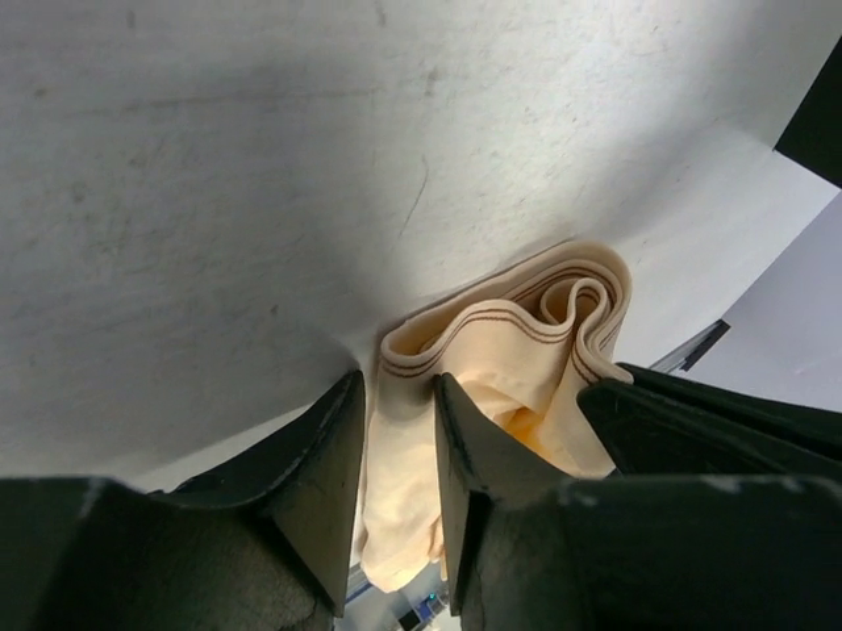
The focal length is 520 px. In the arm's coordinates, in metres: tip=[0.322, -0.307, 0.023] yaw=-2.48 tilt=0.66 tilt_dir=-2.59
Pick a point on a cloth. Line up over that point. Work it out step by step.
Cloth: at (524, 338)
Going straight down, the gripper lands at: (400, 380)
Offset right in the image ≈ 0.039 m
Offset up in the image ≈ 0.000 m
Image right, in the arm's axes = (cos(yaw), sin(yaw)) = (cos(-2.48), sin(-2.48)) = (-0.789, -0.614)
Image up, in the arm's axes = (-sin(yaw), cos(yaw)) = (0.614, -0.789)
Move = offset right · image right + offset up · image up = 0.039 · (-0.789, -0.614) + 0.000 · (0.614, -0.789) = (-0.031, -0.024) m
Target = tip + move = (0.322, -0.307) + (-0.031, -0.024) = (0.291, -0.331) m
Distance to move = √((-0.031)² + (-0.024)²) = 0.039 m
Lined up already (within 0.02 m)? 0.039 ≥ 0.02, so no
